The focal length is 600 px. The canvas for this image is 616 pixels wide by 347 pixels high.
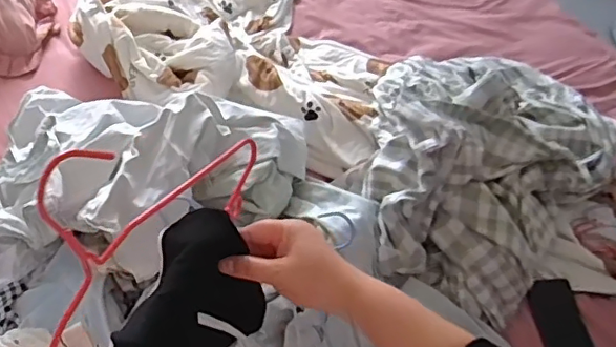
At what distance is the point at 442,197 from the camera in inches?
41.43

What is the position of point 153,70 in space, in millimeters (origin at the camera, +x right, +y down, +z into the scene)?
(-326, -215, 1219)

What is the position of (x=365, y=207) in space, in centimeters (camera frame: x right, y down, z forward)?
(8.5, 5.6, 100.5)

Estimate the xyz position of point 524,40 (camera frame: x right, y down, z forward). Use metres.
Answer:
(0.485, -0.309, 1.537)

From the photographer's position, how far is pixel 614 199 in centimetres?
128.1

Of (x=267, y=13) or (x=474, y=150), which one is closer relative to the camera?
(x=474, y=150)

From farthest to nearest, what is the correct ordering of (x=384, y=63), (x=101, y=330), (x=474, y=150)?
(x=384, y=63), (x=474, y=150), (x=101, y=330)

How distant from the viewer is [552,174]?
3.746 feet

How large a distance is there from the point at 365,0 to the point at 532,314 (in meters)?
0.904

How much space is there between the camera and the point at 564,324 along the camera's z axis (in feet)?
3.627

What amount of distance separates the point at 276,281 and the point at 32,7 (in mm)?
1204

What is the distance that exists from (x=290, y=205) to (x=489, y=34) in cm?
76.6

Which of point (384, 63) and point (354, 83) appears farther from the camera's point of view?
point (384, 63)

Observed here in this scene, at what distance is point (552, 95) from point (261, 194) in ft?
2.380

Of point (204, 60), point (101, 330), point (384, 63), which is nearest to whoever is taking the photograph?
point (101, 330)

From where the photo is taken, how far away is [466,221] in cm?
105.2

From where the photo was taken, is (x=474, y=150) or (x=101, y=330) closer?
(x=101, y=330)

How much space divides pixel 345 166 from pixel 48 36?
0.803 m

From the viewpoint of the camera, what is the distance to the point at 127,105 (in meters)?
1.085

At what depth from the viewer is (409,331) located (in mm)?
497

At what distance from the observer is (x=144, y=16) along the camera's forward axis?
4.155 ft

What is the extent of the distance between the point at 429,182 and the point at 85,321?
0.590m

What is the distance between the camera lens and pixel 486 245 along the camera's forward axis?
1051mm
